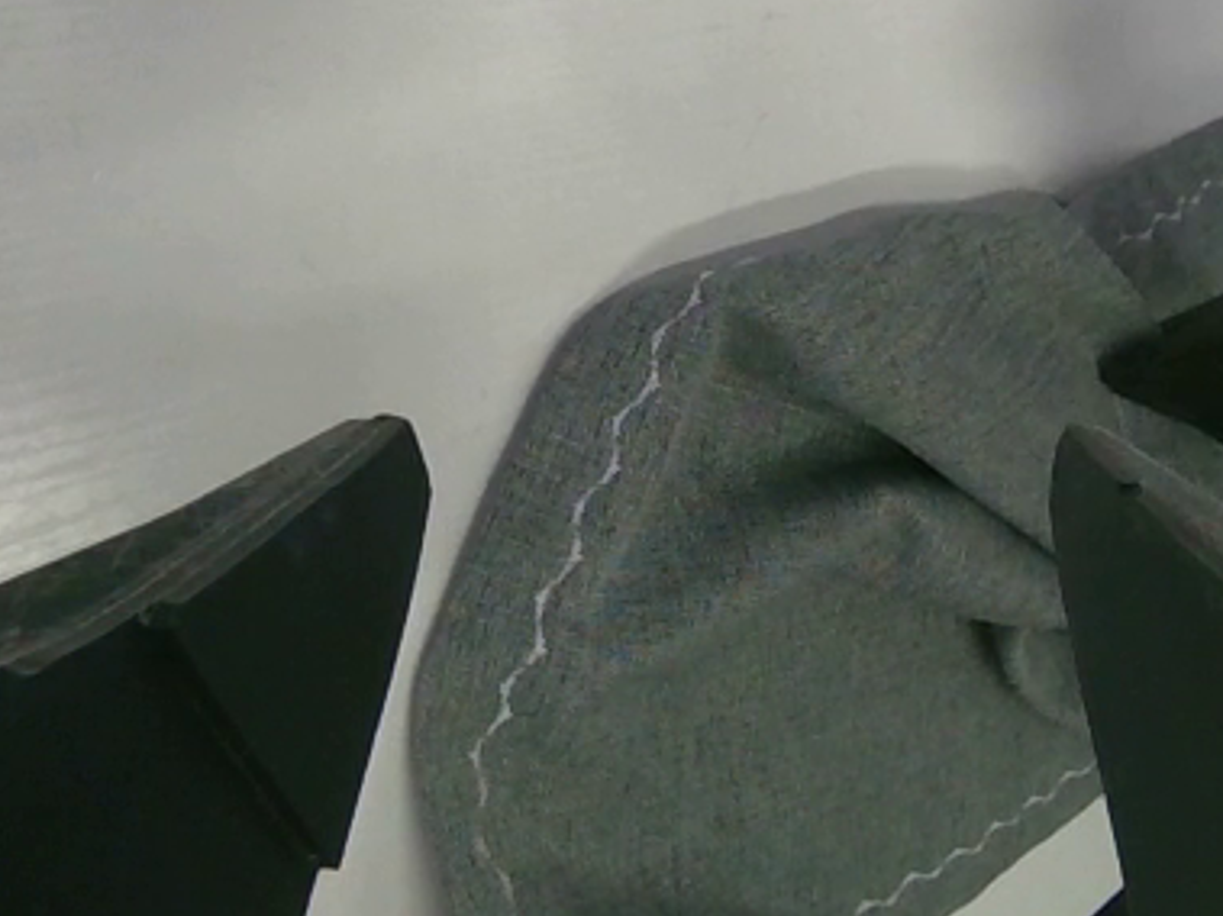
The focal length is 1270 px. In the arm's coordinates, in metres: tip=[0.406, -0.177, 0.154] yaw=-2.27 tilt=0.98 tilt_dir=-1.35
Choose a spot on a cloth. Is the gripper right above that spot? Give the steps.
Cloth: pixel (747, 701)
Where the gripper would land: (280, 288)
Offset right in the image ≈ 0.127 m
Offset up in the image ≈ -0.134 m
Image right, in the arm's axes = (cos(yaw), sin(yaw)) = (cos(-2.27), sin(-2.27)) = (-0.644, -0.765)
Image up, in the arm's axes = (-sin(yaw), cos(yaw)) = (0.765, -0.644)
Move = offset right × image right + offset up × image up = 0.127 × (-0.644, -0.765) + (-0.134) × (0.765, -0.644) = (-0.184, -0.011) m
Target = tip + move = (0.406, -0.177) + (-0.184, -0.011) = (0.222, -0.188) m
Length of the move = √((-0.184)² + (-0.011)²) = 0.184 m
Lined up (within 0.02 m)? 0.184 ≥ 0.02, so no
